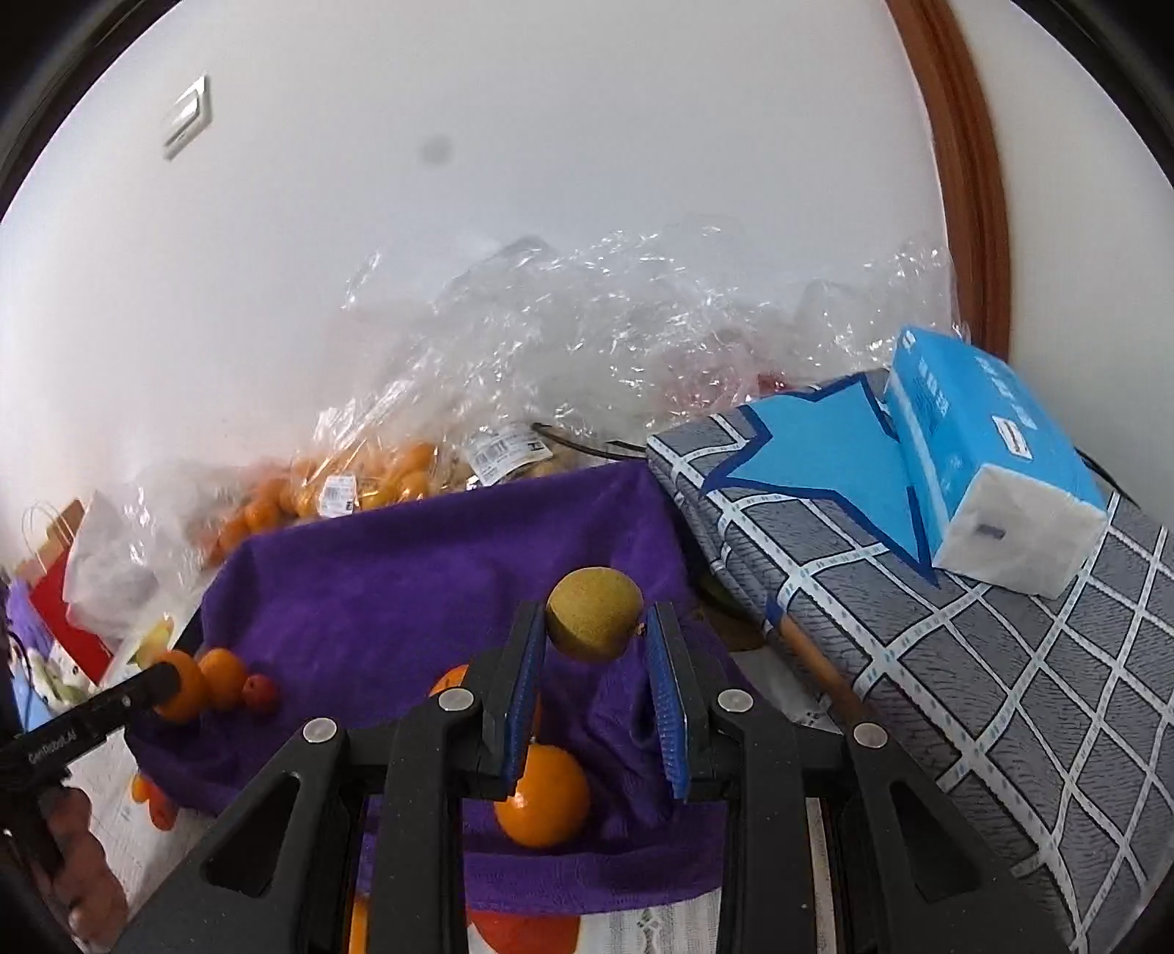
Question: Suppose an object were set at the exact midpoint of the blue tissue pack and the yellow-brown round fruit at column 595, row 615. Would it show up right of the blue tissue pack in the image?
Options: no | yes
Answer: no

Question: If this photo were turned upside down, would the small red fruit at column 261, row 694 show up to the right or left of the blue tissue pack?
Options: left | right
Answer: right

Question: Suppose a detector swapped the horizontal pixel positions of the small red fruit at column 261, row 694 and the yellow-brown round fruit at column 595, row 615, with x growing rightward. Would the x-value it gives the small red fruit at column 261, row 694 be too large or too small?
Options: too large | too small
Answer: too large

